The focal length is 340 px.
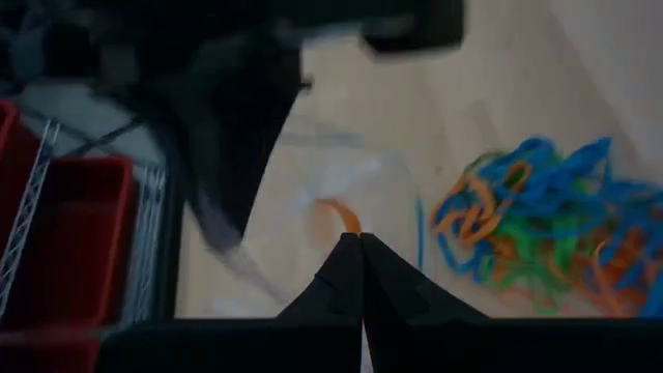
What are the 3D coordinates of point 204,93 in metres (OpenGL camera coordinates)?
(-0.046, 0.034, -0.120)

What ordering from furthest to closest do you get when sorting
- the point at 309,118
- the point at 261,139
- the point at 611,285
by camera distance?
the point at 309,118 > the point at 611,285 > the point at 261,139

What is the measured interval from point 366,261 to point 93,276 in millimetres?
1255

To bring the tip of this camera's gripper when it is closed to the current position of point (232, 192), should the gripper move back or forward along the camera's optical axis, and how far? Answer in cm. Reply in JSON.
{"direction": "forward", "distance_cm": 2.7}

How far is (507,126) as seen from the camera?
11.98 inches

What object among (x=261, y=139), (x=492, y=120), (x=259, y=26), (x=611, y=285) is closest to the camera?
(x=259, y=26)

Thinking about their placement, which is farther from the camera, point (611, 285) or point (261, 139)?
point (611, 285)

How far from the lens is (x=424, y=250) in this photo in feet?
0.97

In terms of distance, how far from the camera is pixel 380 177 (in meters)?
0.34

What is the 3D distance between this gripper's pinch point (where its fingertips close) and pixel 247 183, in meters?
0.06

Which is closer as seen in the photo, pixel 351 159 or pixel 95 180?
pixel 351 159

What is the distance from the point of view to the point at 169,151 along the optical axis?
133 mm

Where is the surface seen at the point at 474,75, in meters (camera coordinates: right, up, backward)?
(0.142, 0.116, -0.336)

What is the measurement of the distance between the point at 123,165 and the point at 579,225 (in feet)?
4.32

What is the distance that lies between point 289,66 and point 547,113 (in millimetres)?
262

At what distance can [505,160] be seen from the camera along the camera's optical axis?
28.2cm

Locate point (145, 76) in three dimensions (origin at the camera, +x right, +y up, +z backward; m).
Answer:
(-0.069, 0.042, -0.122)

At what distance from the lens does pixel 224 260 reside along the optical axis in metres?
0.39

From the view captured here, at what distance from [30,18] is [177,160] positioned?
8.5 cm

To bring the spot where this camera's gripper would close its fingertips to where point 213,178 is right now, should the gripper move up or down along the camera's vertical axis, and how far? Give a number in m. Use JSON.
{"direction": "up", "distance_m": 0.023}

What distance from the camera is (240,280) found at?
367mm

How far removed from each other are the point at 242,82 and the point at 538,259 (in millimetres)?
237

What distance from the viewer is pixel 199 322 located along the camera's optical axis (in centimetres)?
3.5

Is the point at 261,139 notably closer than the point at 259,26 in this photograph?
No

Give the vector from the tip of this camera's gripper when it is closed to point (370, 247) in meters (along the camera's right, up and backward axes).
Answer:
(0.000, 0.003, 0.016)

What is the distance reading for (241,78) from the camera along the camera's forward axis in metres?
0.12

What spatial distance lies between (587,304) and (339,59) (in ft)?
1.16
